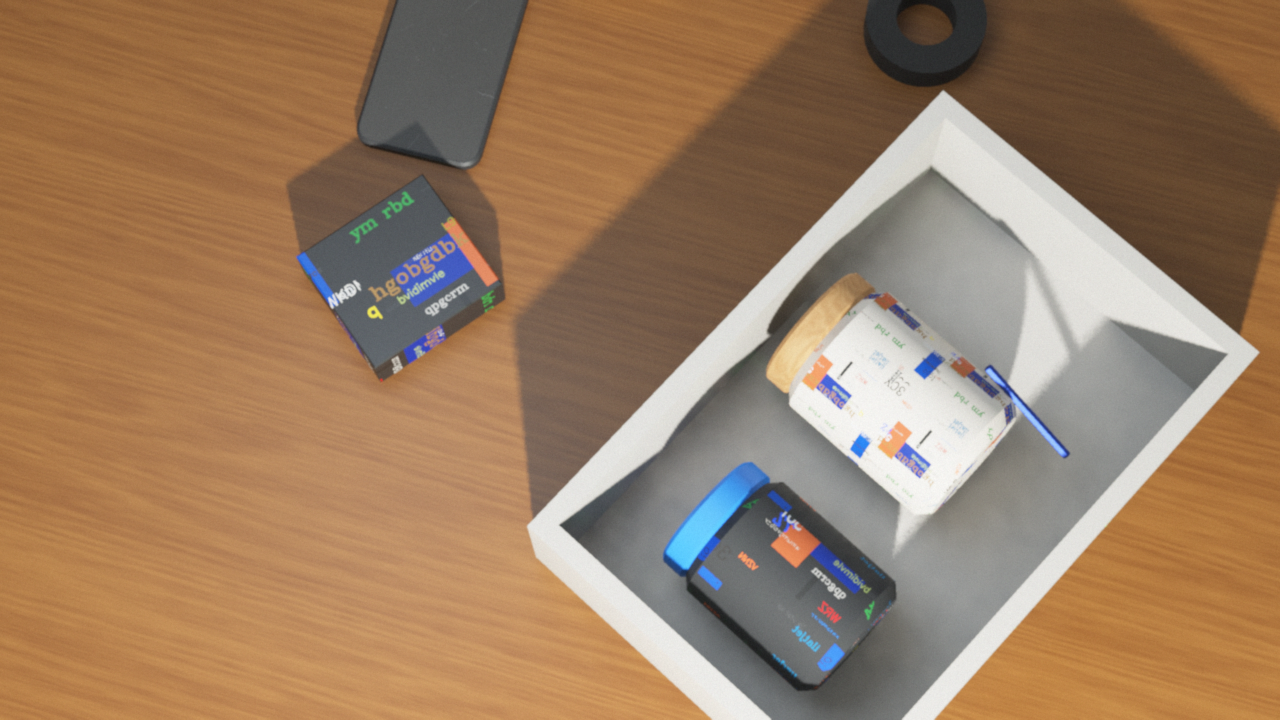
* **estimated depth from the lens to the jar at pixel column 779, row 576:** 43.1 in
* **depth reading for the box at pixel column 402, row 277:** 46.6 in
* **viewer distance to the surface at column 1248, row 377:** 47.0 in
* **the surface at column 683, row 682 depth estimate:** 44.1 in
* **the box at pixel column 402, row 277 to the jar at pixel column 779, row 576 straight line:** 9.9 in
